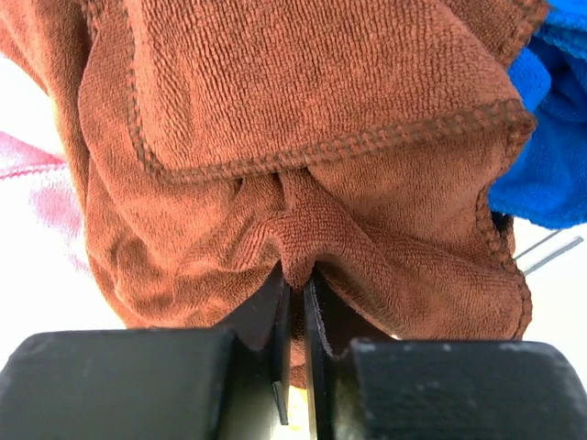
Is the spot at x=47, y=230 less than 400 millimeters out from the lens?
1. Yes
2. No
1.
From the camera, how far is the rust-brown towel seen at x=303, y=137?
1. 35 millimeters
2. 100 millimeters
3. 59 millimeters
2.
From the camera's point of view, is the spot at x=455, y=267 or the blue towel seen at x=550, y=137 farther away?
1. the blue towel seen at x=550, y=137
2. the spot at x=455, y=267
1.
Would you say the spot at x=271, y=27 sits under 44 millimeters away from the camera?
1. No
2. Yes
1.
